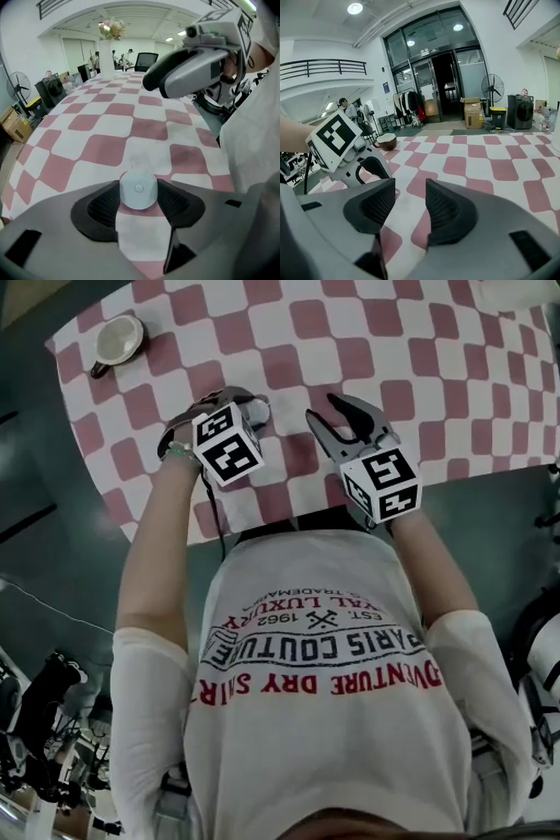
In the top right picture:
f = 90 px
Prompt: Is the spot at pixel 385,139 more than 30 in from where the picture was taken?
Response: No.

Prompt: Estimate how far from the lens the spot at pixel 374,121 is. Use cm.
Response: 332.0 cm.

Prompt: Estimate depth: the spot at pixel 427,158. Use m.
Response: 0.317 m.

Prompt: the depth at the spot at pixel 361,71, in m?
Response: 2.744 m.

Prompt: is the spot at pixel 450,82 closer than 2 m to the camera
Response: No.

